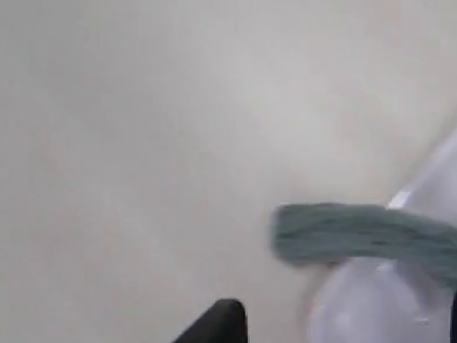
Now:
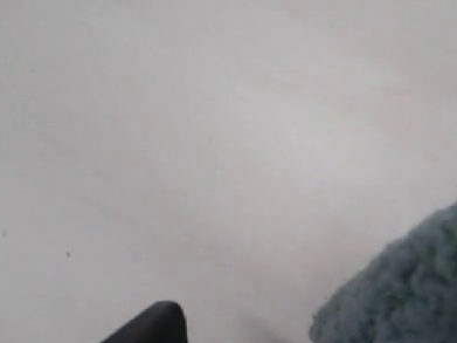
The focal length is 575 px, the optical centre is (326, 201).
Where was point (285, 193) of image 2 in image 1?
[266, 147]
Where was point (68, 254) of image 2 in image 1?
[132, 131]
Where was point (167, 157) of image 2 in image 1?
[208, 101]
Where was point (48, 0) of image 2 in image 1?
out of view
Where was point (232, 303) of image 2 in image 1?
[218, 192]
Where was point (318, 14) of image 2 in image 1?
[317, 60]
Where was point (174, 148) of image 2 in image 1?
[214, 97]
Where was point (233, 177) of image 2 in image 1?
[241, 127]
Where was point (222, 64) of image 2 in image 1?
[256, 63]
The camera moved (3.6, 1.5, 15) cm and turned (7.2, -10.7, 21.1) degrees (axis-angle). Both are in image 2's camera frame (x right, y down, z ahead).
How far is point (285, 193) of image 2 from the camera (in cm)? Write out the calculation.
Same point in image 1: (266, 147)
Lens distortion: small
Corrected for the turn = (266, 147) rotated by (-7.2, 10.7, -21.1) degrees = (369, 224)
Disparity in x = 369 - 285 = 84 px
Pixels from centre = 369 - 326 = 43 px
Depth = (focal length * move right - pixels from centre * move ahead) / disparity = (575 * 3.6 - 43 * 15) / 84 = (2070 - 645) / 84 = 1425 / 84 = 17.0 cm
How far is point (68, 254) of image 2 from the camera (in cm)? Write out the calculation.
Same point in image 1: (132, 131)
Lens distortion: small
Corrected for the turn = (132, 131) rotated by (-7.2, 10.7, -21.1) degrees = (245, 256)
Disparity in x = 245 - 68 = 177 px
Pixels from centre = 245 - 326 = -81 px
Depth = (focal length * move right - pixels from centre * move ahead) / disparity = (575 * 3.6 - (-81) * 15) / 177 = (2070 - (-1215)) / 177 = 3285 / 177 = 18.6 cm
